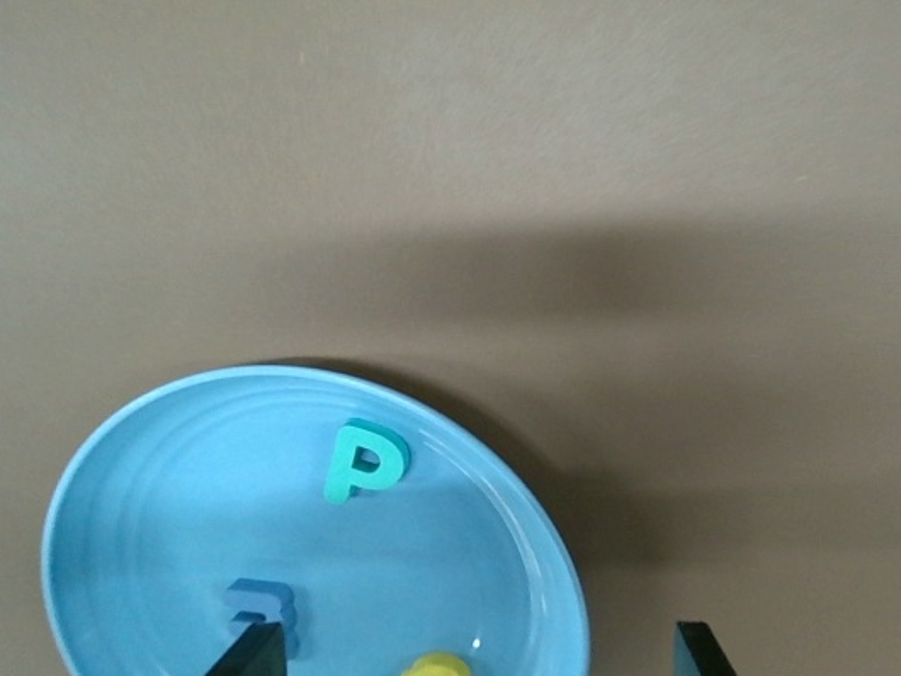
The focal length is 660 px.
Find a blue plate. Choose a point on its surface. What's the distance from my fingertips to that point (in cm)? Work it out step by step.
Where the fingertips would meet: pixel (482, 636), depth ≈ 16.4 cm
Blue plate: pixel (164, 466), depth ≈ 23.4 cm
Forward = object depth − fingertip depth = 23.4 − 16.4 = 7.0 cm
Right of the fingertips ≈ -11.8 cm
Down from the fingertips ≈ -3.4 cm
Straight-line distance = √(forward² + right² + down²) = √(7.0² + (-11.8)² + (-3.4)²) = 14.1 cm
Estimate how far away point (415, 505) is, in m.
0.23
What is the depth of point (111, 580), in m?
0.24
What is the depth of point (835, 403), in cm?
21.5
